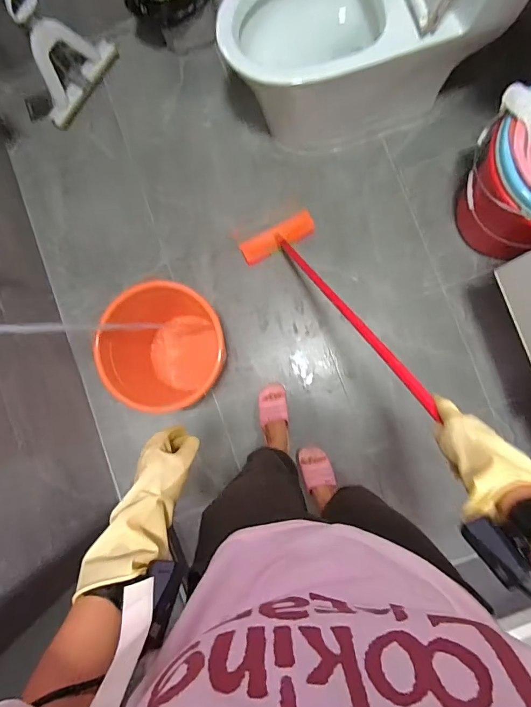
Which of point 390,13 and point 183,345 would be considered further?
point 183,345

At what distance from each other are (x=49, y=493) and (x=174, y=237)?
838 millimetres

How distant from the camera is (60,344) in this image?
1.254m

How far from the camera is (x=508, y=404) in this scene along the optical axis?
127.2 centimetres

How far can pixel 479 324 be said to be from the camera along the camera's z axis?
1279mm

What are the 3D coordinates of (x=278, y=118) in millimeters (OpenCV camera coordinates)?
(41, -767, 1322)

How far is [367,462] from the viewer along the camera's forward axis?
4.231 feet

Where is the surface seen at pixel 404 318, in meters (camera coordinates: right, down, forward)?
(0.452, -0.114, 1.316)

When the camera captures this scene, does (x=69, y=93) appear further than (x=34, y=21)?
Yes

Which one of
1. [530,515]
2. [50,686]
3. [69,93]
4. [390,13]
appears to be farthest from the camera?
[69,93]

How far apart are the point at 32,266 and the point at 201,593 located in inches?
49.41

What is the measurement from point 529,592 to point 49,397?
3.726 ft

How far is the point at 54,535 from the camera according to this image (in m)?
0.953

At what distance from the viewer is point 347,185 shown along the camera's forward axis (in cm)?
130.5

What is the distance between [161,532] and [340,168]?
4.008 feet

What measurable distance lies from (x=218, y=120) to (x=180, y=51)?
267 millimetres

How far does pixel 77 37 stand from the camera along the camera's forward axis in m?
1.274

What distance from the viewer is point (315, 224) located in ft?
4.244

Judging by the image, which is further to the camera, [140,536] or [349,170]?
[349,170]

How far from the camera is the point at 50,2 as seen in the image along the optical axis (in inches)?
49.05

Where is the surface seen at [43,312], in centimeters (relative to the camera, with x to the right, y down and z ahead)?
(-70.9, -13.2, 129.7)

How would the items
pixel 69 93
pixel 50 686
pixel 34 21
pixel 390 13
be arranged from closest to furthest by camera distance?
pixel 50 686, pixel 390 13, pixel 34 21, pixel 69 93

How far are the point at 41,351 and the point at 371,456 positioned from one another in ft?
3.399
